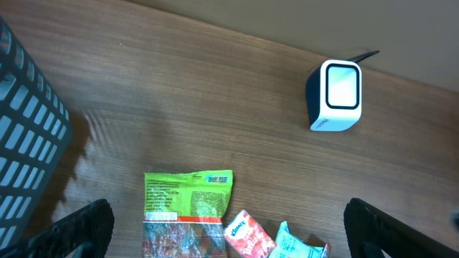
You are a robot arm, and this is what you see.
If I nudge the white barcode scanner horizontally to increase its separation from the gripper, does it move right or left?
Right.

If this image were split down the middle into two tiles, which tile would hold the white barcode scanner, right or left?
Right.

